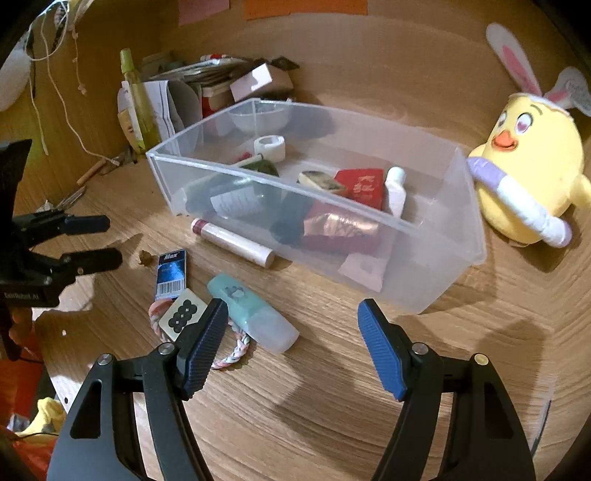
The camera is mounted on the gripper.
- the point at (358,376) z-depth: 12 centimetres.
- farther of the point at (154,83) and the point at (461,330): The point at (154,83).
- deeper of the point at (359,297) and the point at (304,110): The point at (304,110).
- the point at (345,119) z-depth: 21 centimetres.
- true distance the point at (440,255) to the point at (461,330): 9 centimetres.
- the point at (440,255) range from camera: 10 centimetres.
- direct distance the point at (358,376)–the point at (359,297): 6 centimetres.
